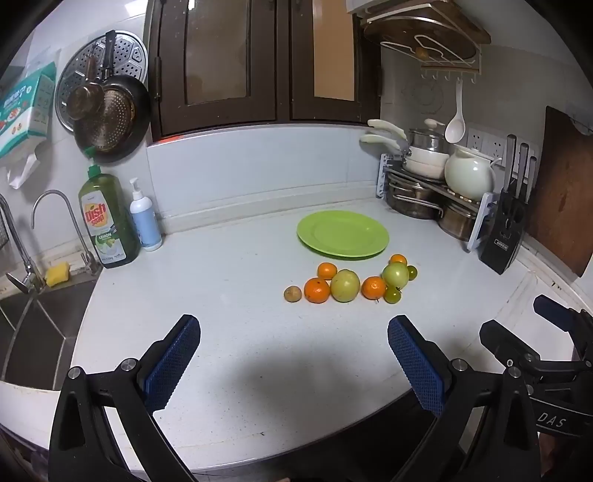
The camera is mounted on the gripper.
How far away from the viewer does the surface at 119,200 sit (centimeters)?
39.6

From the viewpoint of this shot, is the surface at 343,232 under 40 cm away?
No

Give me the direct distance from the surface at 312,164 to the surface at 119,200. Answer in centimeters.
54.0

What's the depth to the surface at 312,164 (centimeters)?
65.2

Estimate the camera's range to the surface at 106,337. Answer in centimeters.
27.3

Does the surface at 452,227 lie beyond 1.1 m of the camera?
No

